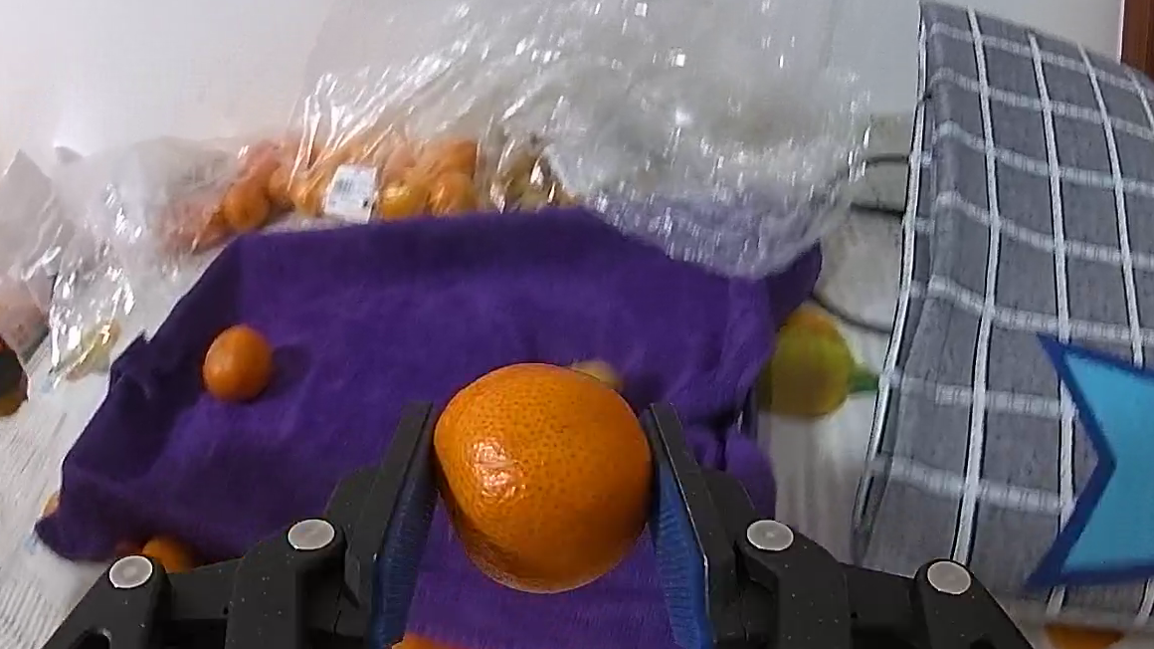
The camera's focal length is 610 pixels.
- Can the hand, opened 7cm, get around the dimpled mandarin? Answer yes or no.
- Yes.
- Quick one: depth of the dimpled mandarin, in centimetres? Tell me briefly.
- Depth: 9.1cm.
